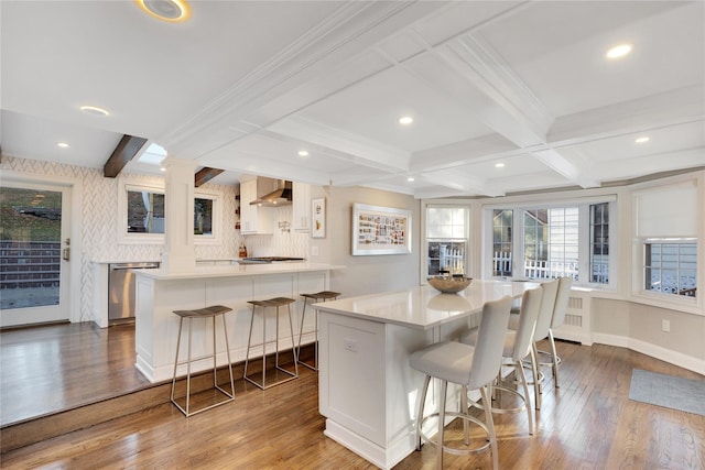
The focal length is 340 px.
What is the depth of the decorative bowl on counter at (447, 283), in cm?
299.0
